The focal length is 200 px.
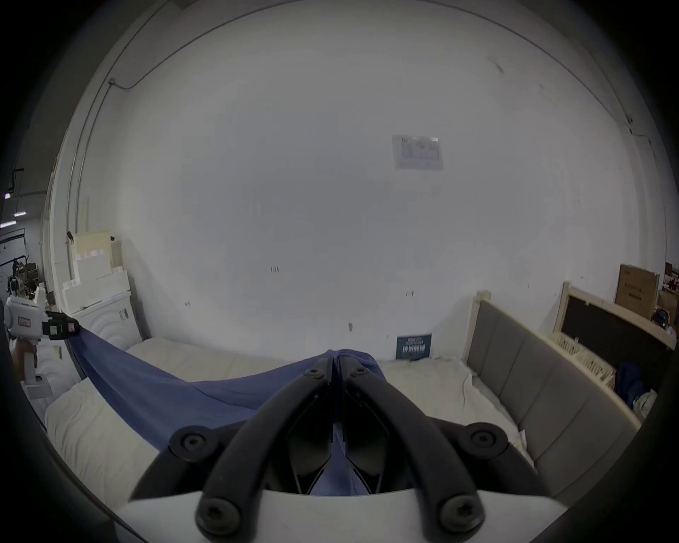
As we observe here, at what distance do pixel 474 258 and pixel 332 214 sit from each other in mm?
681

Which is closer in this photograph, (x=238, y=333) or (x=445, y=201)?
(x=445, y=201)

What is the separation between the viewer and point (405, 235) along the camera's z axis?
32.30 inches

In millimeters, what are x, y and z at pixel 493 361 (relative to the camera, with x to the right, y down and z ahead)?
(580, 336, 562)

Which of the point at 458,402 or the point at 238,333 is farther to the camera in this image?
the point at 238,333

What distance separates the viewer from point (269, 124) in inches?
30.17

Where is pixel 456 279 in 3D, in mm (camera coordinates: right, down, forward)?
(539, 33, 830)

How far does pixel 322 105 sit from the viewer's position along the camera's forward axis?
73.2 cm

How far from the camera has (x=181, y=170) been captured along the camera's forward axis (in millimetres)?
839

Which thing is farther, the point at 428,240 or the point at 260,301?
the point at 260,301

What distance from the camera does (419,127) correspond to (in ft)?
2.35

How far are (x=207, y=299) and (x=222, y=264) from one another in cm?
24.2

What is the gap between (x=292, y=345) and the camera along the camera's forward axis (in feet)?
3.15

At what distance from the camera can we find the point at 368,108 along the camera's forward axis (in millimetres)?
720

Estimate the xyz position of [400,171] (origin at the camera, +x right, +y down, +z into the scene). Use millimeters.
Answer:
(262, -432, 770)

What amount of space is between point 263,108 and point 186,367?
138.5 cm

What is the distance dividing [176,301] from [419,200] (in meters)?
1.48

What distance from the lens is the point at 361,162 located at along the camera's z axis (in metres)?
0.78

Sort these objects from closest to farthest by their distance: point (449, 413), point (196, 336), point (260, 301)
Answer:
point (449, 413) → point (260, 301) → point (196, 336)

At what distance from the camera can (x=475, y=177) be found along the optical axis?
0.73 m

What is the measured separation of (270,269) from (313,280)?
8.39 inches

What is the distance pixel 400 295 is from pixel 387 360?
34.4cm

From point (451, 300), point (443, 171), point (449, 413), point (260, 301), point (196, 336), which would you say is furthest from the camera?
point (196, 336)
